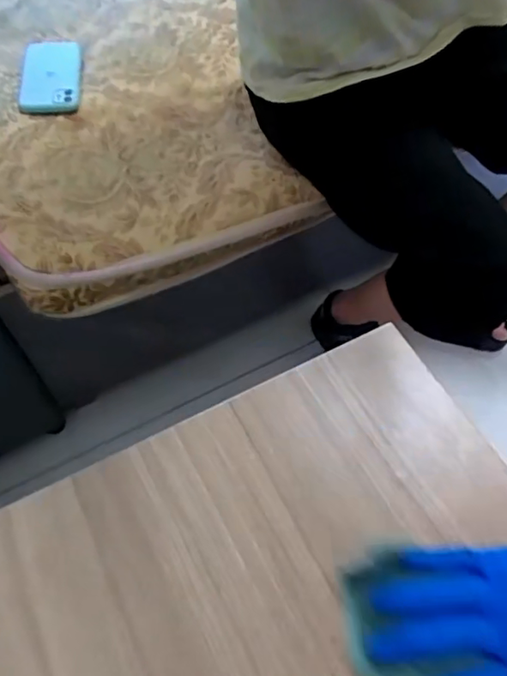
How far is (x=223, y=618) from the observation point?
392mm

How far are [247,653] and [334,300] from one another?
2.246 feet

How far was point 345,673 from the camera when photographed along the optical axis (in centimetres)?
37.0

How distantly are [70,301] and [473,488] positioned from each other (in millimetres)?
496

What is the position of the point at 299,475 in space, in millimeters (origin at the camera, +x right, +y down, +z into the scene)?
(37, 108, 451)

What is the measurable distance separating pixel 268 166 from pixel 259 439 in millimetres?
435

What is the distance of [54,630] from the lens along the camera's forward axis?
38.7cm

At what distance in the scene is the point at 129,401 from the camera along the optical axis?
103.1 centimetres

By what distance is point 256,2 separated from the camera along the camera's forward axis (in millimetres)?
610

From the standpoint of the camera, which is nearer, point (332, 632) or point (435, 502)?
point (332, 632)

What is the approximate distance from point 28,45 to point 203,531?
72.8 cm

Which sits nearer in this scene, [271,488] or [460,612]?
[460,612]

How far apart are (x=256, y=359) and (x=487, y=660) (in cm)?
77.2

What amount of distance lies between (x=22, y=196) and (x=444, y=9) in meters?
0.539

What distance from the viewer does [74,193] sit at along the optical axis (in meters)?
0.705

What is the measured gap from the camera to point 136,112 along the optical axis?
0.766 meters

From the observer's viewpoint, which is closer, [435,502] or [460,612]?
[460,612]

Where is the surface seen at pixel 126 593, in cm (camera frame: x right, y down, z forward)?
(-8.8, 17.6, 39.7)

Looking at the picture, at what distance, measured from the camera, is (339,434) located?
1.532 feet

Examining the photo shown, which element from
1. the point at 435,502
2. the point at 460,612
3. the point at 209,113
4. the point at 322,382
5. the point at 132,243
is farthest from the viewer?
the point at 209,113

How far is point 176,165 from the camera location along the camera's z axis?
749 millimetres

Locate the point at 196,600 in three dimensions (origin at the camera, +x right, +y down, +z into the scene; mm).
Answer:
(-39, 182, 398)

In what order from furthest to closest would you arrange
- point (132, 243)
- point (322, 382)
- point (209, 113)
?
point (209, 113), point (132, 243), point (322, 382)
